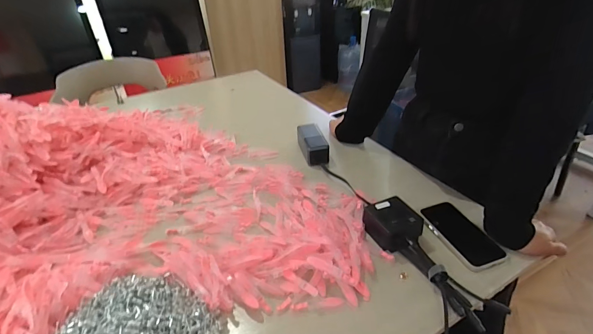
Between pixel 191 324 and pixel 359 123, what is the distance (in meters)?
0.572

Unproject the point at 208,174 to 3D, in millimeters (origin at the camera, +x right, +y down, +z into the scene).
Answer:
(-202, 16, 751)

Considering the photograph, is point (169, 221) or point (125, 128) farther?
point (125, 128)

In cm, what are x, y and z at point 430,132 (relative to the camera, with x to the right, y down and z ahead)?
(26.9, -6.9, 65.9)

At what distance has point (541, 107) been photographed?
484mm

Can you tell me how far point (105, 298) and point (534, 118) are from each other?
685mm

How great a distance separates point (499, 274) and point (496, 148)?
0.660 feet

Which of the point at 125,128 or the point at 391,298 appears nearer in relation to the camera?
the point at 391,298

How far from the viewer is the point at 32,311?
434 mm

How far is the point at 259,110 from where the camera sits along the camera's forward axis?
112.8cm

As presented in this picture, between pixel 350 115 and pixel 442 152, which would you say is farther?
pixel 350 115

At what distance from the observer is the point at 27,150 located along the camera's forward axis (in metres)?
0.643

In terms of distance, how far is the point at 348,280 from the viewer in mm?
482

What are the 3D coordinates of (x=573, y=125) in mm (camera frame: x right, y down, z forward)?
(390, -58, 462)

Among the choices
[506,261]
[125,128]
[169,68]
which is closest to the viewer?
[506,261]

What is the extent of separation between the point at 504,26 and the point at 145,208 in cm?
72.0

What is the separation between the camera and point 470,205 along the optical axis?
59.0 centimetres

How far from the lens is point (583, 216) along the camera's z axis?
1.596 m

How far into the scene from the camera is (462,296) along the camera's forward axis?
473 millimetres

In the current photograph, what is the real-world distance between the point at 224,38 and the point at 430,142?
2348mm

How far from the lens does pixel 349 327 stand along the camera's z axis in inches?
17.64

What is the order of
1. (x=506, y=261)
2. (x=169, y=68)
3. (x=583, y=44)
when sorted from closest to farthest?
(x=583, y=44) → (x=506, y=261) → (x=169, y=68)

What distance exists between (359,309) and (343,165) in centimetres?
37.4
